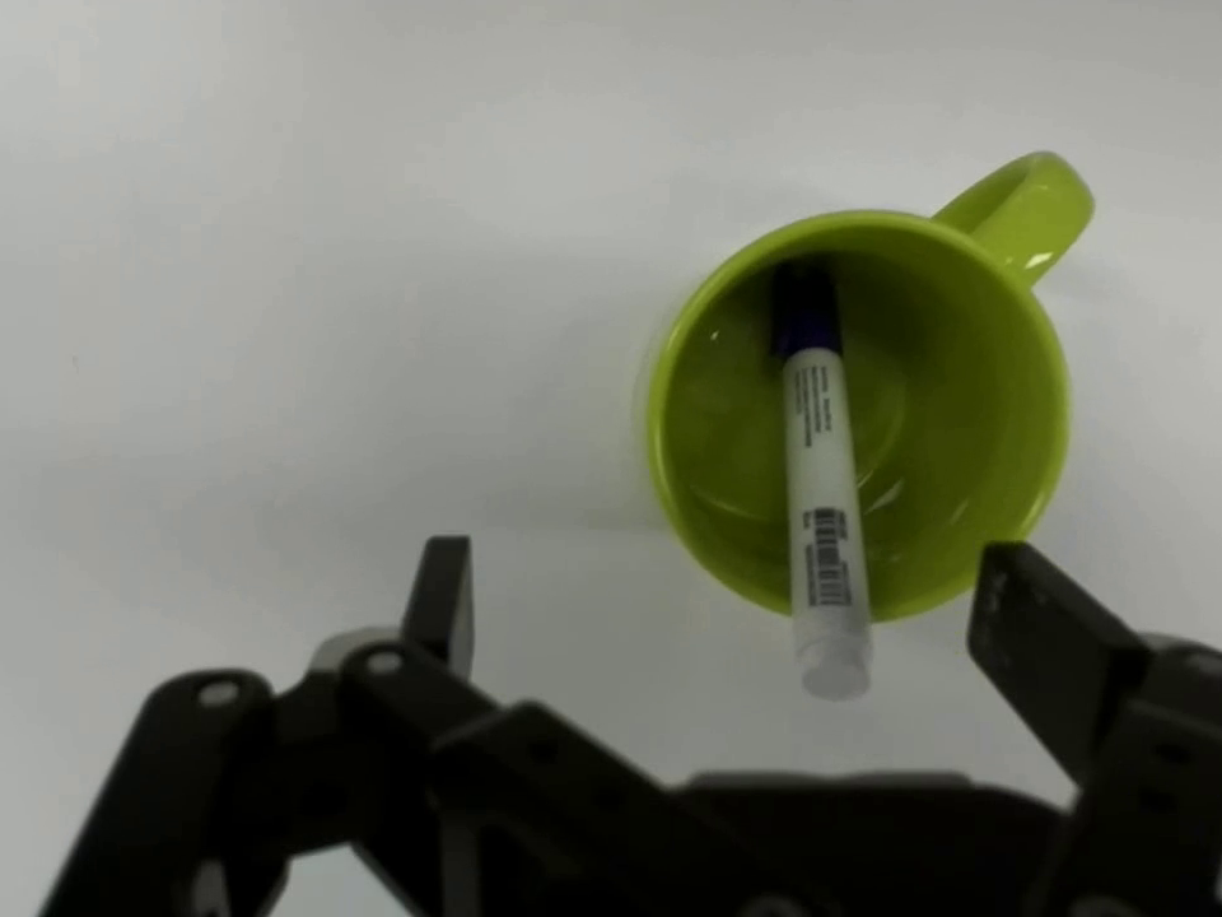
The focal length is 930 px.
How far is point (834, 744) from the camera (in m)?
0.297
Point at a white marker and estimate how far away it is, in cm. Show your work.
Location: (821, 494)
Edges: (787, 484), (855, 478)
Size in pixels = √((855 - 787)² + (484 - 478)²) = 68 px
True size ≈ 1.4 cm
Distance from the camera = focal length · true size / size in pixels = 930 · 1.4 / 68 = 19.1 cm
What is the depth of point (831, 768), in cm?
29.8
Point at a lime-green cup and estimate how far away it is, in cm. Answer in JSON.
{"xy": [957, 367], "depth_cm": 23.0}
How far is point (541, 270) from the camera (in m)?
0.285
